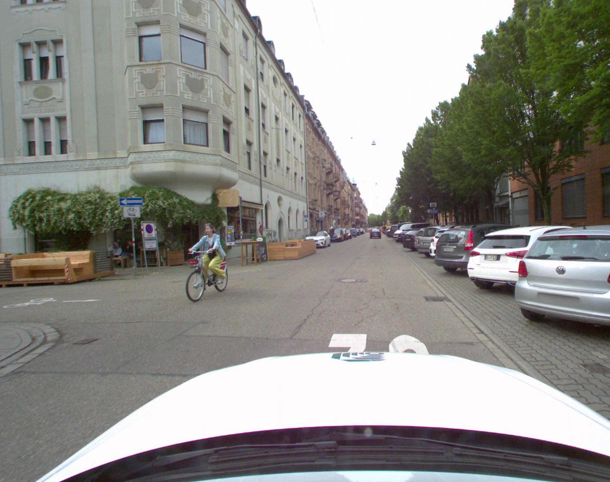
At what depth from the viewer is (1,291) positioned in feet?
38.5

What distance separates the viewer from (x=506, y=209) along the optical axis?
2741 cm

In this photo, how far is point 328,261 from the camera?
1531 centimetres

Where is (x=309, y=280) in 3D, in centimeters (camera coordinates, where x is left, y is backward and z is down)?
(-21, -986, 116)

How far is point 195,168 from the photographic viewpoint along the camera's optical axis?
1561 cm

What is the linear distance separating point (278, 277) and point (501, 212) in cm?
2735

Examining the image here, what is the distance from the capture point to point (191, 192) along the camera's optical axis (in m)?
16.2

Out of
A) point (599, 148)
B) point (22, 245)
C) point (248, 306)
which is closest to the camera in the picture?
point (248, 306)

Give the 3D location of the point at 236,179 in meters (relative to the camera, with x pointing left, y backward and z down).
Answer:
(3.53, -18.02, -3.31)

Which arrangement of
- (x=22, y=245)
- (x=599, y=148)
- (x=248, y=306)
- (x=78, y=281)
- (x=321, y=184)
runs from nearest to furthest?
(x=248, y=306)
(x=78, y=281)
(x=599, y=148)
(x=22, y=245)
(x=321, y=184)

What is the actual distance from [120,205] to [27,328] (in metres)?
10.0

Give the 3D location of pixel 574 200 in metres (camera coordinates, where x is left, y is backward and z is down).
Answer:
(-16.15, -16.97, -2.38)

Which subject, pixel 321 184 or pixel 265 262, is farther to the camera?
pixel 321 184

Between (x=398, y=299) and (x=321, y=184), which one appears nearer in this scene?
(x=398, y=299)

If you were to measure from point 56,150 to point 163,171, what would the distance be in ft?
20.3

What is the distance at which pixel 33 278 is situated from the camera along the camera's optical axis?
12805 millimetres

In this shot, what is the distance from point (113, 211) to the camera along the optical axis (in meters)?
15.5

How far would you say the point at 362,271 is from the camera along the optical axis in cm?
1140

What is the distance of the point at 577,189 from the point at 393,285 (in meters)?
16.5

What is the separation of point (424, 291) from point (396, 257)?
942cm

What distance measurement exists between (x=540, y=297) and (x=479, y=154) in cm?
1346

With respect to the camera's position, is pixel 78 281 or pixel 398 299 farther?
pixel 78 281

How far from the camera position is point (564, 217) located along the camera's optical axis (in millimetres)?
18051
